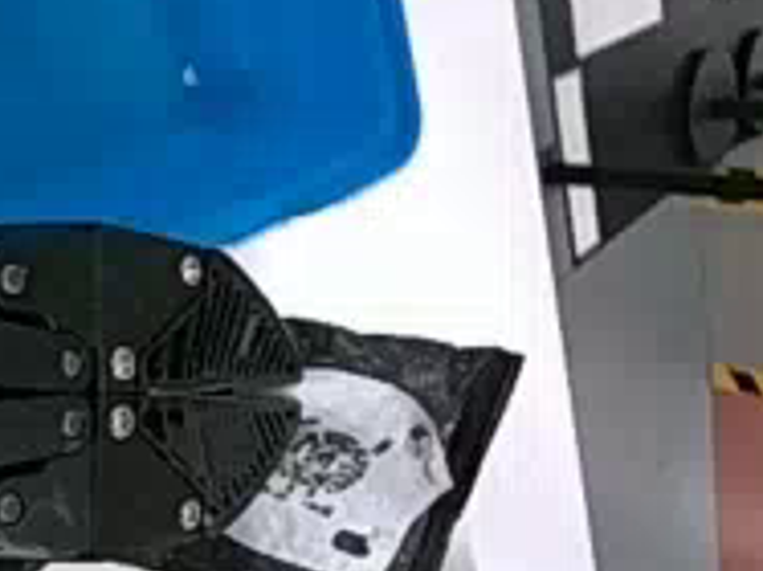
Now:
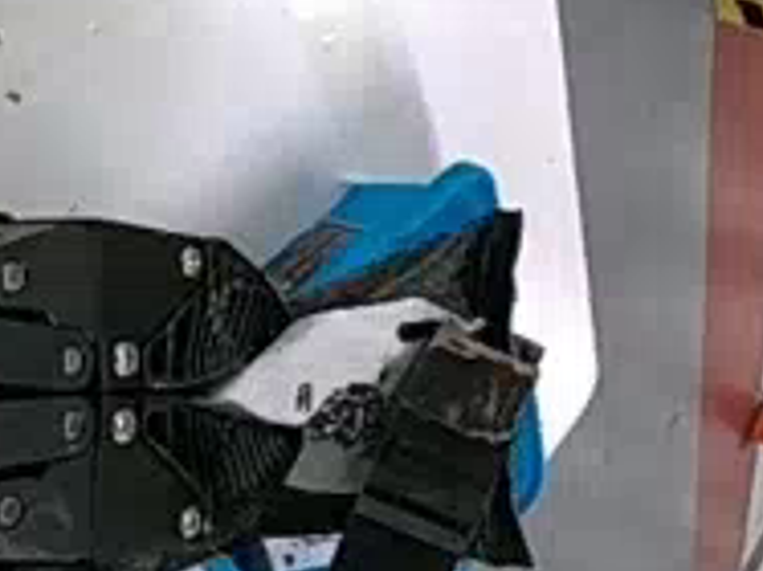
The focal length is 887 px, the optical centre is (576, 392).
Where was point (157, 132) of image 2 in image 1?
out of view
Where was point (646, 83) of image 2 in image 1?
[653, 445]
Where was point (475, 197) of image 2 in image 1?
out of view
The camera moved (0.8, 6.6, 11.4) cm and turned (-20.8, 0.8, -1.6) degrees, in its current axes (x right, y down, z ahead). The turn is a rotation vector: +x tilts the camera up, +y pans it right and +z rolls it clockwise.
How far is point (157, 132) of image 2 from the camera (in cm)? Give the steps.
Match in image 1: out of view, so can't triangulate
Estimated depth ≈ 37.7 cm
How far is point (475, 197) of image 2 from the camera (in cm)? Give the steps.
Match in image 1: out of view, so can't triangulate
Estimated depth ≈ 47.0 cm
